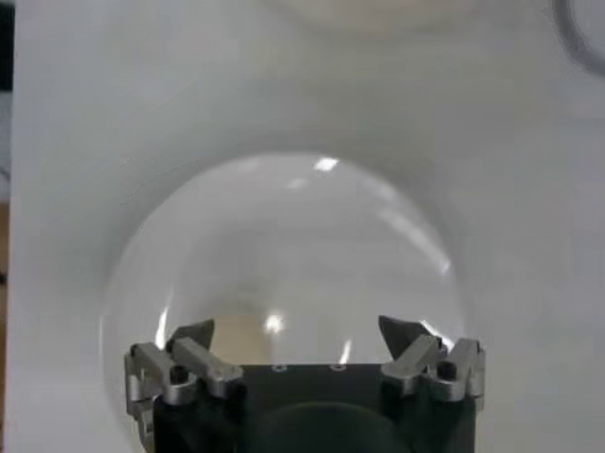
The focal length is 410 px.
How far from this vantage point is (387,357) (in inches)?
14.78

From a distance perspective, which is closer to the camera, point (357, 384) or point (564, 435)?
point (357, 384)

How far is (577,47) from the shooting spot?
410 mm

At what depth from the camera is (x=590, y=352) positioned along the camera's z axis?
0.417 meters

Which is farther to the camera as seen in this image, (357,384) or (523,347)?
(523,347)

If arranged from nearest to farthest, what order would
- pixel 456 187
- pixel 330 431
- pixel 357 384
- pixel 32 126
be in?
pixel 330 431, pixel 357 384, pixel 32 126, pixel 456 187

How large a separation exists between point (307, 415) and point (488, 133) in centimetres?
35.0

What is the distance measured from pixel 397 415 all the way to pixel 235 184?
0.240 m

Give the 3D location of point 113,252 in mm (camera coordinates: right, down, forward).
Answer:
(-161, 23, 338)

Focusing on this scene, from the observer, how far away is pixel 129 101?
0.340 meters

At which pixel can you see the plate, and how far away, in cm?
(277,220), 35.4 cm

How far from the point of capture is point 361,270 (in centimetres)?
36.8

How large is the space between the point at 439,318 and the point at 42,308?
34.9 centimetres

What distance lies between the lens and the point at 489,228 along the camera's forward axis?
396 mm

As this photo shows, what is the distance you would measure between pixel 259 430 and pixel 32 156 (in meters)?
0.317

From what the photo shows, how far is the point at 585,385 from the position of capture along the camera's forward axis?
41.7 centimetres

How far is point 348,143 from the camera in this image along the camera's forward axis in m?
0.373

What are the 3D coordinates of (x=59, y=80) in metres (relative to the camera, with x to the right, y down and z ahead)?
(-0.204, -0.123, 0.330)
